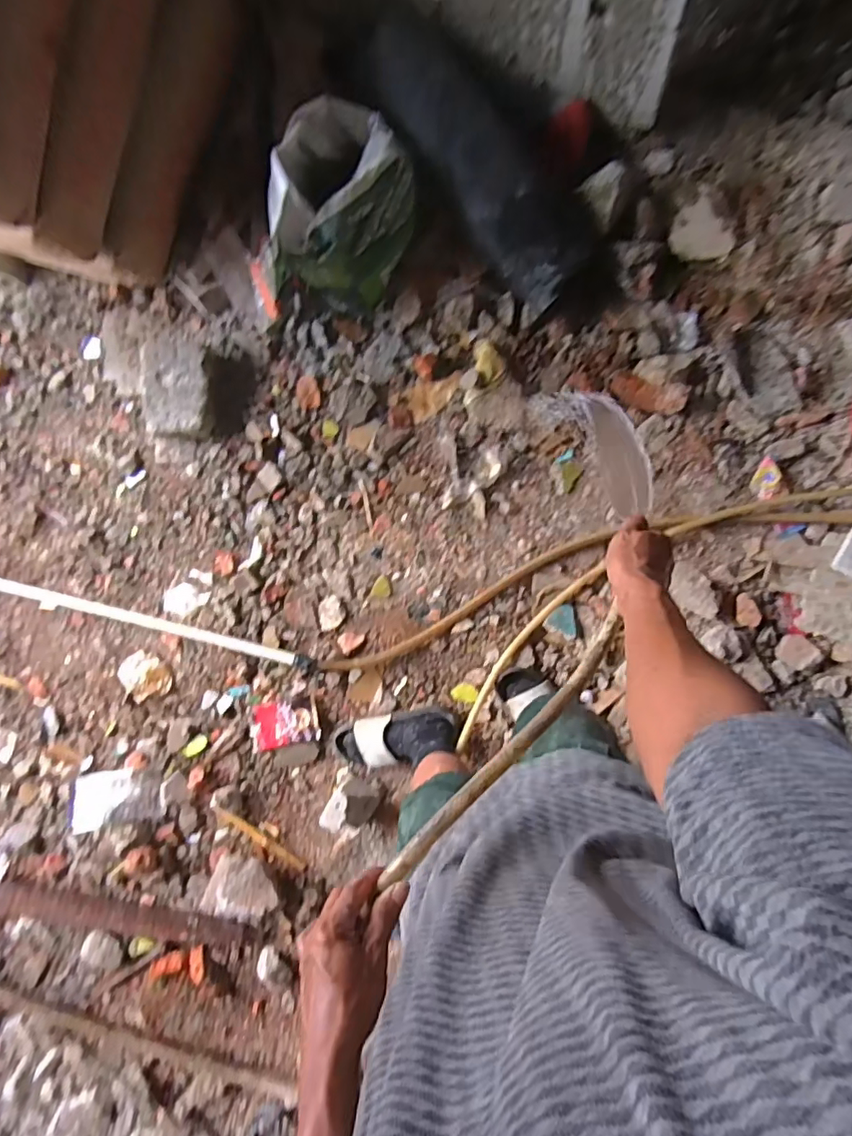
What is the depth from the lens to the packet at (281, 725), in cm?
126.8
